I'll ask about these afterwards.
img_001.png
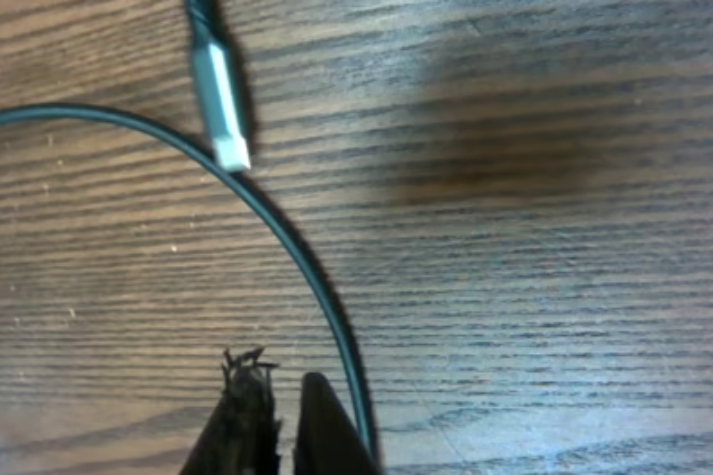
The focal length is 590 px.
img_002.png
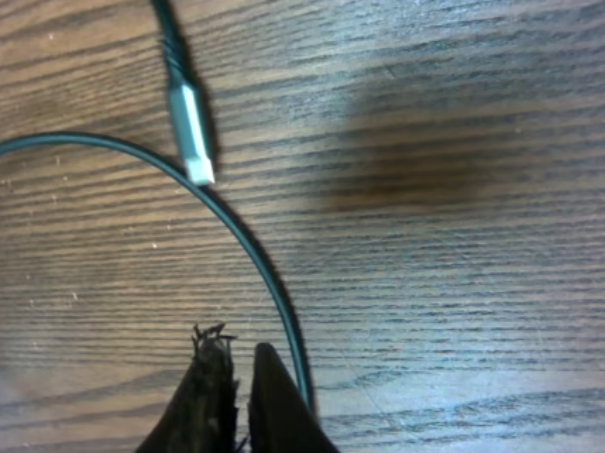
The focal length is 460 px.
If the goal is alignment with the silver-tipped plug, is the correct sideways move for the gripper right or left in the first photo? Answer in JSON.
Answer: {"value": "left"}
